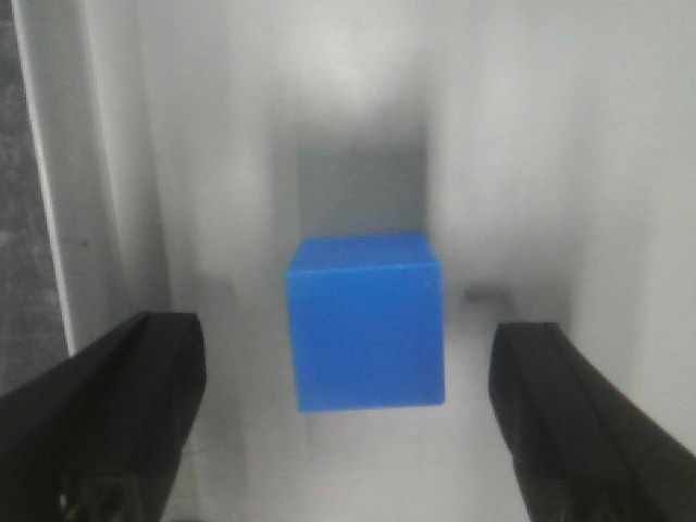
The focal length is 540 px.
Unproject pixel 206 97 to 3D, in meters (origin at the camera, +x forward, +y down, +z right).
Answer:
(0.148, -0.039, -0.036)

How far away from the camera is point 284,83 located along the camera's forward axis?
0.481 feet

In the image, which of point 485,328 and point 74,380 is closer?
point 74,380

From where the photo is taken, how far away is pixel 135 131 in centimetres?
15.1

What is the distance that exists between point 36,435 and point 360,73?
0.367ft

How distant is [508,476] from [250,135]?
0.427 ft

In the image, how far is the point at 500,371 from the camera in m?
0.117

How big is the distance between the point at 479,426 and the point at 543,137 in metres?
0.088

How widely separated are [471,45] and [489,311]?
0.075 metres

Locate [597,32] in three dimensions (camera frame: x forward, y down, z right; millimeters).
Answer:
(142, -54, 69)

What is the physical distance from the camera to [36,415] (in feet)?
0.249

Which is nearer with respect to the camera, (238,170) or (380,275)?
(380,275)

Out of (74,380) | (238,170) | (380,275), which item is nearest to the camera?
(74,380)

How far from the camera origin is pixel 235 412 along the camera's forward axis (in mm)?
166

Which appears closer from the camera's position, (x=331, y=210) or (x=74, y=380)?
(x=74, y=380)

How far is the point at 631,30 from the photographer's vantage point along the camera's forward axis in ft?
0.466

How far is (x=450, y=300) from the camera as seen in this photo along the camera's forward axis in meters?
0.157

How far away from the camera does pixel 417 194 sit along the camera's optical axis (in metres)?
0.151

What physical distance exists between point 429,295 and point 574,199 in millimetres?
56

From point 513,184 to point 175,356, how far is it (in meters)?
0.100

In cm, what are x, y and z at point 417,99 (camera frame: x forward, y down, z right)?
(14.6, -3.7, 2.2)

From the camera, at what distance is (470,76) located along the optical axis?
5.69 inches

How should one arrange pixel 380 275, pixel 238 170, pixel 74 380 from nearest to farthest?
pixel 74 380 < pixel 380 275 < pixel 238 170
